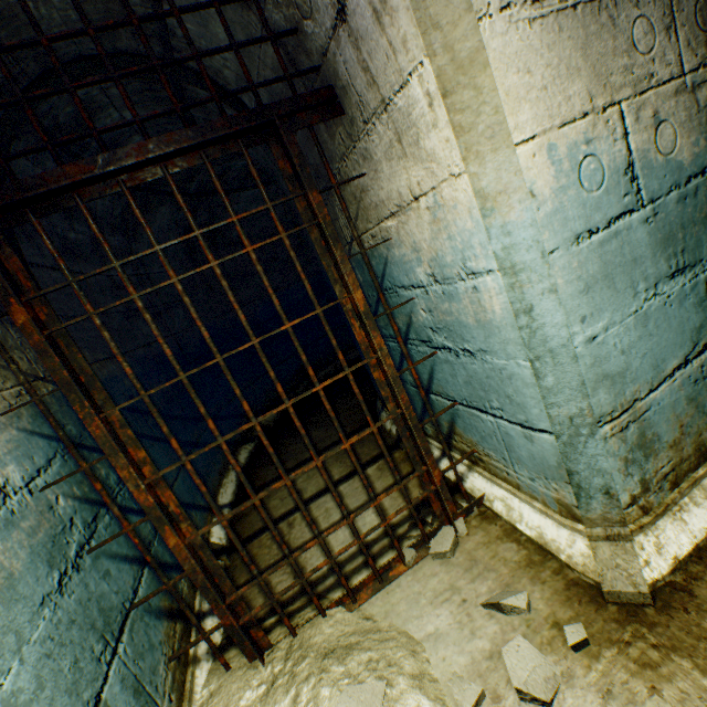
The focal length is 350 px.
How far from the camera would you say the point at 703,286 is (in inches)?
53.1

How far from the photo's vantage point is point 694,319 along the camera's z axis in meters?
1.35

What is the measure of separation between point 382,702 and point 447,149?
5.98 feet

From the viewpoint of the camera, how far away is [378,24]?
1.10 metres

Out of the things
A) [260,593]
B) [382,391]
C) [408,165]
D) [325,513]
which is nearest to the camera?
[408,165]

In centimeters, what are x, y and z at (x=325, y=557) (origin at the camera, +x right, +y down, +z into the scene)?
(-17, 122, 211)

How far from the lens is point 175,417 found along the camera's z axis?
3.11 meters

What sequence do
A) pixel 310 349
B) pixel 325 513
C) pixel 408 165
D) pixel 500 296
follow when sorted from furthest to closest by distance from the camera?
pixel 310 349
pixel 325 513
pixel 408 165
pixel 500 296

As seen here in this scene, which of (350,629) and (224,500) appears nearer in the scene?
(350,629)

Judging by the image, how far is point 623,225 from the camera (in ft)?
3.88

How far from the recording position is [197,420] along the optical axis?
3.50 metres

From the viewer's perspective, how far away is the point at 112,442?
4.22ft

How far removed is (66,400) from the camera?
1.77 m

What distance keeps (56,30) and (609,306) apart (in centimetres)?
276

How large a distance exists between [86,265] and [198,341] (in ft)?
4.79

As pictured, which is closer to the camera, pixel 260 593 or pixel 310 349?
pixel 260 593

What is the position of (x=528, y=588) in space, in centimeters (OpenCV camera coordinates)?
(73, 97, 146)

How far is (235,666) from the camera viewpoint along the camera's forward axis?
1597 mm

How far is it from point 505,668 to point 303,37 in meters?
2.52

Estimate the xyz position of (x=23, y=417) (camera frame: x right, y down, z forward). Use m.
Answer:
(-1.32, 0.25, 1.41)

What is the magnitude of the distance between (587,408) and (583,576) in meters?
0.73

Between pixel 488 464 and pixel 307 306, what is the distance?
4.32 metres

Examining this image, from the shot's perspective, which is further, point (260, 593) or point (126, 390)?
point (126, 390)
